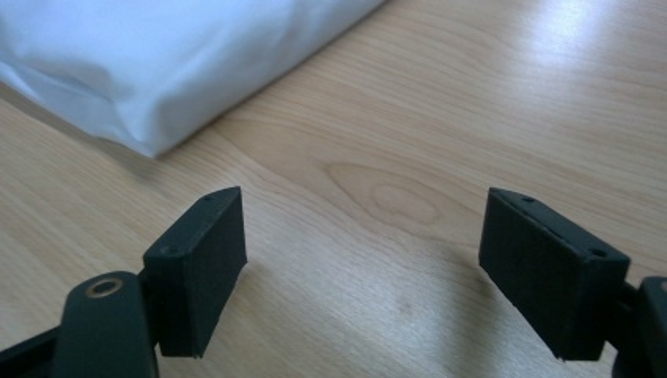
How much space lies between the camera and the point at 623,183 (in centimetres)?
12.8

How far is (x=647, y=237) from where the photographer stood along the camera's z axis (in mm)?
115

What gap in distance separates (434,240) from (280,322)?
55mm

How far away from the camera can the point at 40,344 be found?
0.182 feet

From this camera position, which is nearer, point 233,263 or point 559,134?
point 233,263

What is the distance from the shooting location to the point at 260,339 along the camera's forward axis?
3.75 inches

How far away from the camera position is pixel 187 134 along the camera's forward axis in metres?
0.135

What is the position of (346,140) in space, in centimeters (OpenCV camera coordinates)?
(0.6, -1.9, 14.0)

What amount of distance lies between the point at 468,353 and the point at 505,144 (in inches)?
3.36

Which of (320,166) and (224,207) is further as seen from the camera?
(320,166)

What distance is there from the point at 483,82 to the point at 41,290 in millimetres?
189

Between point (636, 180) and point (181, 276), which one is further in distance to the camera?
point (636, 180)

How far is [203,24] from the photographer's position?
0.126 metres

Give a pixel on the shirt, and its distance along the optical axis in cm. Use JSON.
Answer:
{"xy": [148, 65], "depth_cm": 11.3}

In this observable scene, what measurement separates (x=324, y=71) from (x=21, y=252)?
13.7 cm

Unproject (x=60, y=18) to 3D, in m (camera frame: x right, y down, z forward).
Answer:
(-0.103, -0.065, 0.129)

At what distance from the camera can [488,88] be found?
160 mm

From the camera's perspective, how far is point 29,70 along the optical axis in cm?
13.7
